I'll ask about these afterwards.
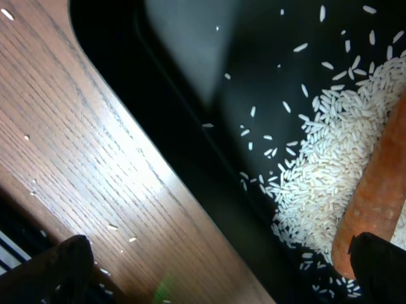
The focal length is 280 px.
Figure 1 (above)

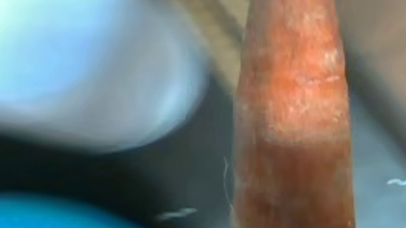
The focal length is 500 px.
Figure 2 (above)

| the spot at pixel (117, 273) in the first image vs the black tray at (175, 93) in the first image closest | The black tray at (175, 93) in the first image |
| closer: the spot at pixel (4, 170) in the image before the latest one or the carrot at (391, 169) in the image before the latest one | The carrot at (391, 169) in the image before the latest one |
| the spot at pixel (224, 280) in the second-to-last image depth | 21.8 centimeters |
